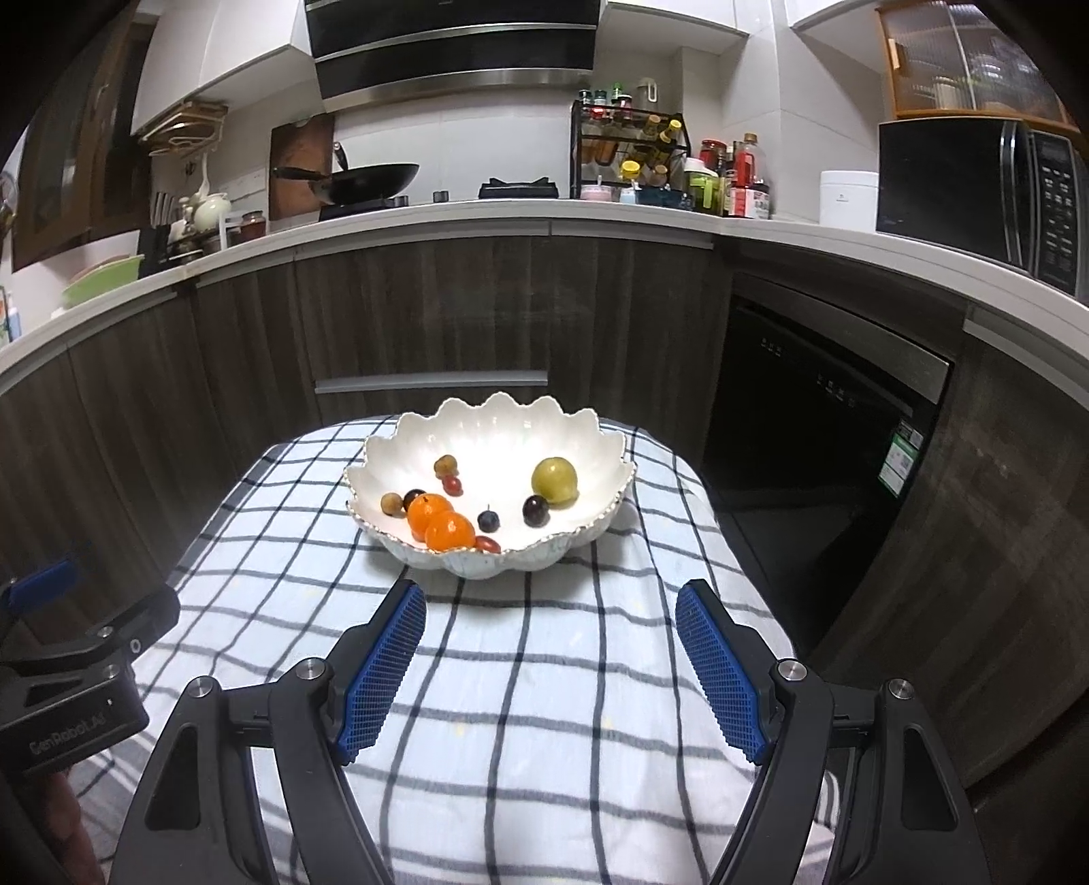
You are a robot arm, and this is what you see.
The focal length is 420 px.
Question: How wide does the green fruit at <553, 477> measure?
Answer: 4.5 centimeters

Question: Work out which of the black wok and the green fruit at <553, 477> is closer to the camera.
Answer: the green fruit

